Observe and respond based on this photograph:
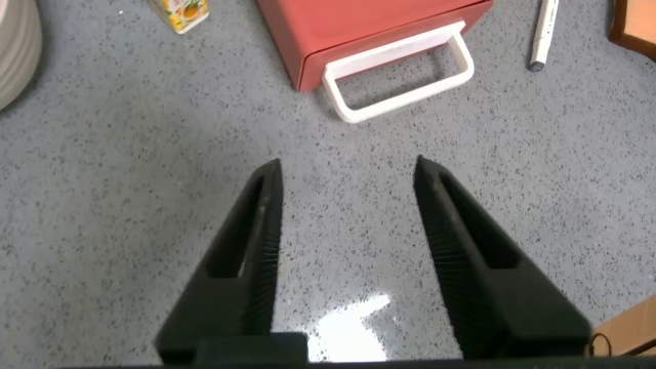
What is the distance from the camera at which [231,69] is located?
13.07 inches

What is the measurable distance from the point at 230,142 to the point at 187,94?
0.063 m

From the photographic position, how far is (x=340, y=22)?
27.4cm

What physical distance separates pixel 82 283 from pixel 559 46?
57.0 centimetres

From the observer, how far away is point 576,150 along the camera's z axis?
38.2 cm

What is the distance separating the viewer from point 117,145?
303 mm

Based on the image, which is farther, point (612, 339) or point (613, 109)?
point (613, 109)

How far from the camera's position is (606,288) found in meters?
0.359

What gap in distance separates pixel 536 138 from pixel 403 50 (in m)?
0.193

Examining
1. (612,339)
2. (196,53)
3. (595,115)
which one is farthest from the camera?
(595,115)

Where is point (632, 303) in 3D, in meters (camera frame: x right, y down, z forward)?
(0.342, 0.133, 0.361)

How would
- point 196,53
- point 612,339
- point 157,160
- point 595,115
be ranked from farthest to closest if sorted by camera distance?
point 595,115, point 612,339, point 196,53, point 157,160

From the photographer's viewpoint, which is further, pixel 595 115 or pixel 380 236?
pixel 595 115

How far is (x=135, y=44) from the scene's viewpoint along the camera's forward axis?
0.321 meters

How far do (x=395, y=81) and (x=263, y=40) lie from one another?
5.73 inches

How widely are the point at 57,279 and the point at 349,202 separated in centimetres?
26.4

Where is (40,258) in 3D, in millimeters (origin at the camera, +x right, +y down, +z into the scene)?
(-239, 64, 278)

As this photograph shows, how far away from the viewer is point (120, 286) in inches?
11.21

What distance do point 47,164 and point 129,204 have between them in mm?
79

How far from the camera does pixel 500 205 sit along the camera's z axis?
0.355 meters

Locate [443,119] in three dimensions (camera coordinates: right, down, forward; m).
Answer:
(0.133, -0.070, 0.361)

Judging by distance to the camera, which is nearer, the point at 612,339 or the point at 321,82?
the point at 321,82

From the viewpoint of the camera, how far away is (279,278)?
0.307 m
